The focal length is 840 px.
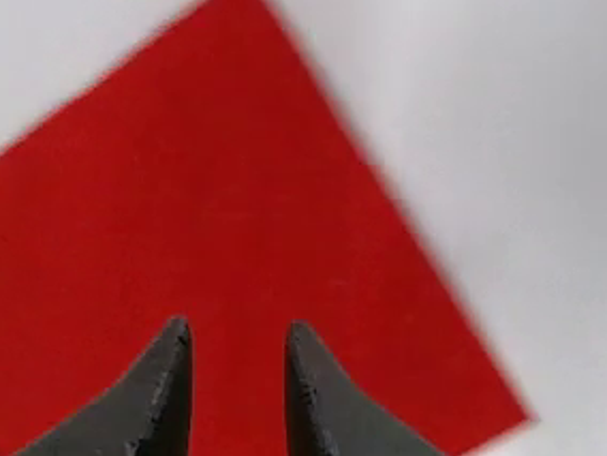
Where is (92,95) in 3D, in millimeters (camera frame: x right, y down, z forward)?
(-86, -54, 336)

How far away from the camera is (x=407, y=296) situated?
1.009ft

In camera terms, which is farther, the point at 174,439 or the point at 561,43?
the point at 561,43

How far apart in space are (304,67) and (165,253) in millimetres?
90

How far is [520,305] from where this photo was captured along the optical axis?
299 millimetres

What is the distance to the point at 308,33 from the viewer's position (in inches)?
12.45

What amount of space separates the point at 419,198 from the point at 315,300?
0.054m

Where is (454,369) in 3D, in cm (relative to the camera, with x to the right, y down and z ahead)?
(5.4, 5.1, 30.4)

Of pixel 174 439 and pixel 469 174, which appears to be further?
pixel 469 174

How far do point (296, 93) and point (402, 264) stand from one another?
2.97 inches

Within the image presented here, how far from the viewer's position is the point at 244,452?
1.057ft

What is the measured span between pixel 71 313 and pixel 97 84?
0.094m

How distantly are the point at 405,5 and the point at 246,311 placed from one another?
12.8cm

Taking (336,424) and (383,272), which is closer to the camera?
(336,424)

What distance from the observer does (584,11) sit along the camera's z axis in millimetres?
294

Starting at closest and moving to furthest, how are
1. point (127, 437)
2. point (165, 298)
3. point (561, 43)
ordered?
1. point (127, 437)
2. point (561, 43)
3. point (165, 298)

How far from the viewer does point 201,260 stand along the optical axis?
0.325 meters

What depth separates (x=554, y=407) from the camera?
0.297 metres

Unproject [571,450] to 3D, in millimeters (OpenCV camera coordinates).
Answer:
(93, 77, 295)

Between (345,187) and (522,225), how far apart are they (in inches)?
2.54

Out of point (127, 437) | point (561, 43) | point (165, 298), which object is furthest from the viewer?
point (165, 298)

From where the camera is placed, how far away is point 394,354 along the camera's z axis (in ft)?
1.013

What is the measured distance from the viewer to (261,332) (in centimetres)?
32.0
